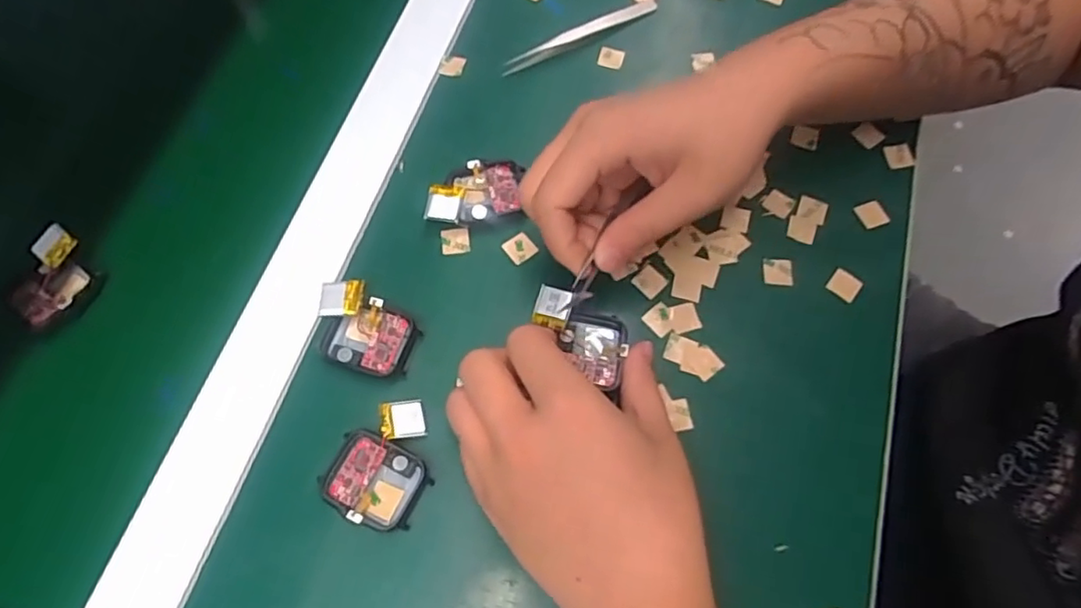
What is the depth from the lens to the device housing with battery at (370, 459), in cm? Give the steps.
Opposite edges: (383, 403), (383, 531)
Actual span across the line of sight ≈ 6.1 cm
Span in the image = 531 - 403 = 128 px
Focal length ≈ 620 px
Distance from the camera = focal length × actual span / span in the image = 620 × 6.1 / 128 = 29.5 cm
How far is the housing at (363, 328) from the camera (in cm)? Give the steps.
Opposite edges: (326, 331), (420, 331)
Actual span across the line of sight ≈ 4.8 cm
Span in the image = 420 - 326 = 94 px
Distance from the camera = focal length × actual span / span in the image = 620 × 4.8 / 94 = 31.7 cm
